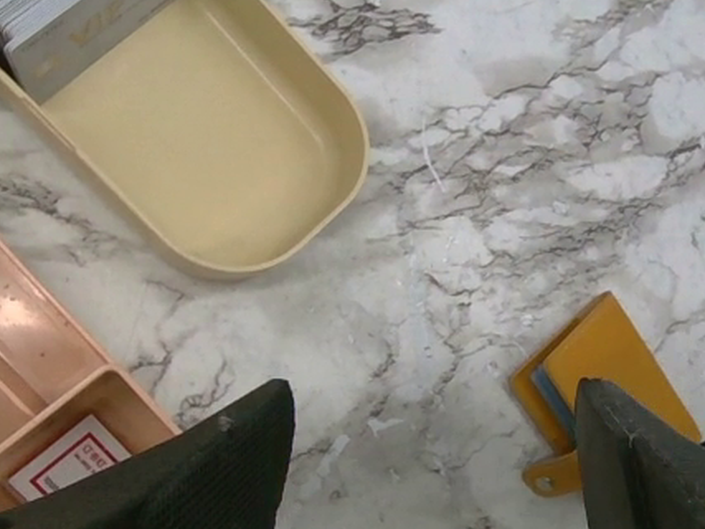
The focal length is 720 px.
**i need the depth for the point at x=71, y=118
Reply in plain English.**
Around 32.6 cm.

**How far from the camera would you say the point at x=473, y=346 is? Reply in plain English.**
Close to 36.7 cm.

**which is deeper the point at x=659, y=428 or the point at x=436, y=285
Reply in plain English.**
The point at x=436, y=285 is further.

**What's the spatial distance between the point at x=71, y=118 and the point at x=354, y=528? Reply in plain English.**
Estimated: 21.9 cm.

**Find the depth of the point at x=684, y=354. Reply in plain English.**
The depth is 40.6 cm.

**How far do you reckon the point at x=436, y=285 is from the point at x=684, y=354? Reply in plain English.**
The distance is about 16.7 cm.

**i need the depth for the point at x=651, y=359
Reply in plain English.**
Its depth is about 37.3 cm.

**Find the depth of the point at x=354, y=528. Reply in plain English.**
Its depth is about 33.6 cm.

